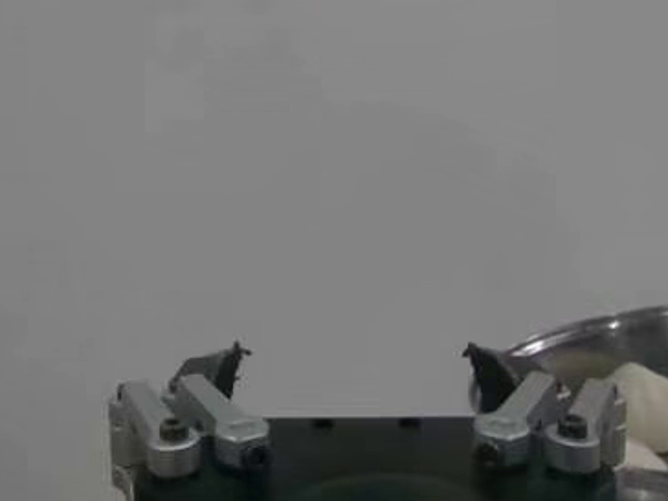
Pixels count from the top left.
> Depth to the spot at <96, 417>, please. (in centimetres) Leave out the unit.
67.7
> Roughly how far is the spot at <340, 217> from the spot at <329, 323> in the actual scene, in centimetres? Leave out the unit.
11.9
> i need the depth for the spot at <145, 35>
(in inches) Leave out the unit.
24.4
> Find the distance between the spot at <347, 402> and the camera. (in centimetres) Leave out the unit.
69.4
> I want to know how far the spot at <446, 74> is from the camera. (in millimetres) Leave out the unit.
641
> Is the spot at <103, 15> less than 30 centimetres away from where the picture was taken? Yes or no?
no
